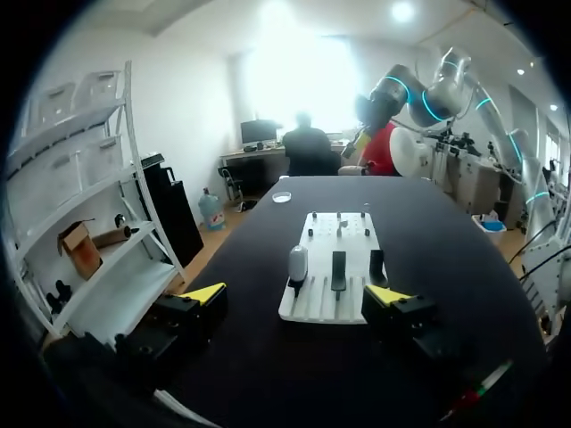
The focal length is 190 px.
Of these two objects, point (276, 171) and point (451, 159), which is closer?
point (451, 159)

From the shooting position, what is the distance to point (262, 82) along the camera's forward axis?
2.398 meters

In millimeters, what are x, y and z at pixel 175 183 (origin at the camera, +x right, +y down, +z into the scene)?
(-1017, -300, 1359)

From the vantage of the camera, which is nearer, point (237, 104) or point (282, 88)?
point (282, 88)

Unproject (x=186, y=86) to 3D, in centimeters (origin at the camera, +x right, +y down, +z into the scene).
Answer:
(-131.0, -159.4, 157.7)

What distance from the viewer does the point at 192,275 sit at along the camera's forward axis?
1.380m

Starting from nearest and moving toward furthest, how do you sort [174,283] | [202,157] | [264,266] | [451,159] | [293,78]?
[264,266], [174,283], [451,159], [202,157], [293,78]

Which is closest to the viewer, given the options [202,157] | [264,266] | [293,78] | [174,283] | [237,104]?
[264,266]

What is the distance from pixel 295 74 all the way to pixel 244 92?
2.915ft

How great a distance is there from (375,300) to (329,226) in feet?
1.138

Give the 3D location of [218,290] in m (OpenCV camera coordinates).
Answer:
(-0.042, 0.040, 0.092)

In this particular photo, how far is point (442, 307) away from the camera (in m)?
0.185

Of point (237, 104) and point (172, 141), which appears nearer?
point (172, 141)

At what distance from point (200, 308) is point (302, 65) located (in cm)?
313.4

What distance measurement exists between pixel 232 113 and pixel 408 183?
2.858 meters

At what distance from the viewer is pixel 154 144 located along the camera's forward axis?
1.388 metres

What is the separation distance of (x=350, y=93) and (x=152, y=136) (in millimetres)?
2606

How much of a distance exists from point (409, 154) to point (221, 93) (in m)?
2.661

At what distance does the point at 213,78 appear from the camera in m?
1.979

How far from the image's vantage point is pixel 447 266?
250 mm

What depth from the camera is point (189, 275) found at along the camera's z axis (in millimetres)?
1391

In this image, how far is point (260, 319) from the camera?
0.759 ft

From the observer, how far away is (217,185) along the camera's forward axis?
245.8 cm
